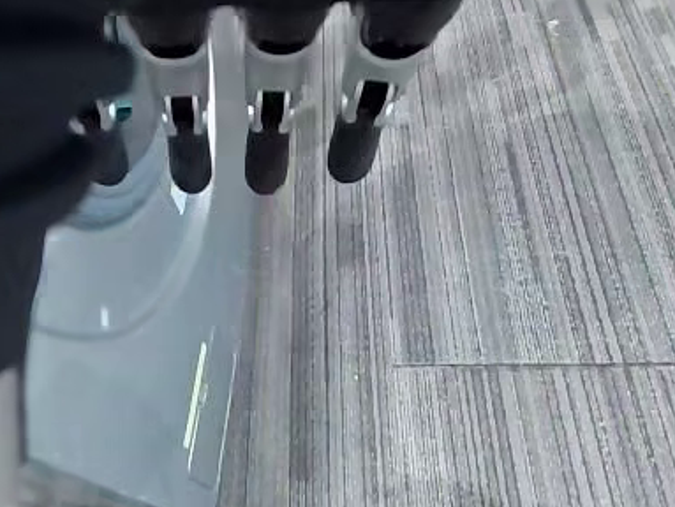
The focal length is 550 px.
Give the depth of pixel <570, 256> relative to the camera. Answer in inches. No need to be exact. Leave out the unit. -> 24
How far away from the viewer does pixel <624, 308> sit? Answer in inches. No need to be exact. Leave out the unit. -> 23
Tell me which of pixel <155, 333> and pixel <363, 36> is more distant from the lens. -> pixel <155, 333>
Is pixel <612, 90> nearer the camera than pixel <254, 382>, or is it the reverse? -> pixel <254, 382>
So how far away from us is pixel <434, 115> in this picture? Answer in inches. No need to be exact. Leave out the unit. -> 30
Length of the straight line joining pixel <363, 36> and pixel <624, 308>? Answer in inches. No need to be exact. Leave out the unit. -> 21
